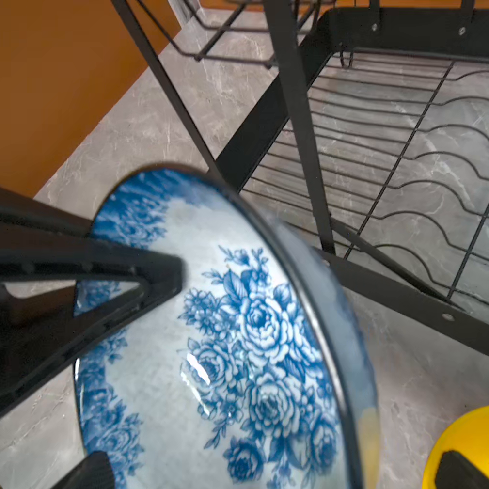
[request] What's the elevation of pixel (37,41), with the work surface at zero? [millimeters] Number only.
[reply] 121
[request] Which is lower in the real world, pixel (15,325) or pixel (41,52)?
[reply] pixel (41,52)
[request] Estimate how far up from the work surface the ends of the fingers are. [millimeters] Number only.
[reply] 187
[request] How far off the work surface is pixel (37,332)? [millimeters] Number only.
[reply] 207
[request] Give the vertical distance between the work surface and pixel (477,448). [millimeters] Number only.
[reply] 40
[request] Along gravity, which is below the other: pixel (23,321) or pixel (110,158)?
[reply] pixel (110,158)
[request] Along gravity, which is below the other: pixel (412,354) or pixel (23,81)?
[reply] pixel (412,354)
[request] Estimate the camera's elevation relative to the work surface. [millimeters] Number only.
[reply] 288
